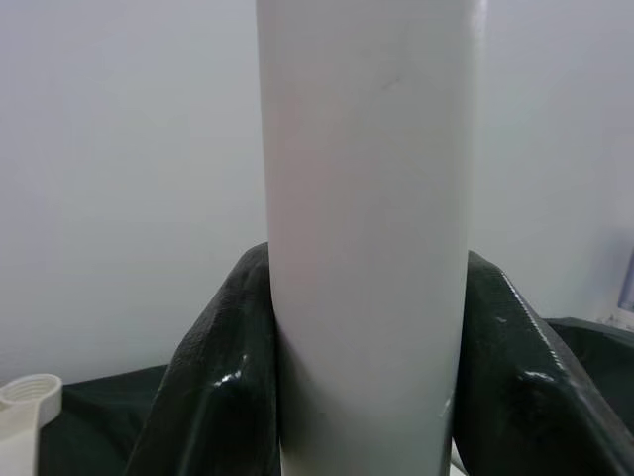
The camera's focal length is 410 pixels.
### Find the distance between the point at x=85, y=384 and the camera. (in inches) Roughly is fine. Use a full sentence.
Seen from the camera, the point at x=85, y=384 lies at a depth of 19 inches.

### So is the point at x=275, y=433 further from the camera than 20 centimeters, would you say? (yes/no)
no

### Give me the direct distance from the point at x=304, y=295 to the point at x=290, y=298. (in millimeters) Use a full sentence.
Taking depth into account, the point at x=304, y=295 and the point at x=290, y=298 are 3 millimeters apart.

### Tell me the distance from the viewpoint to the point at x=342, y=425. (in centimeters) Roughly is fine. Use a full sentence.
The depth of the point at x=342, y=425 is 6 centimeters.

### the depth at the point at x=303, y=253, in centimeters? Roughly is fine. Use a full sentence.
The depth of the point at x=303, y=253 is 6 centimeters.

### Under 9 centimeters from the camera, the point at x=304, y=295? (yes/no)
yes

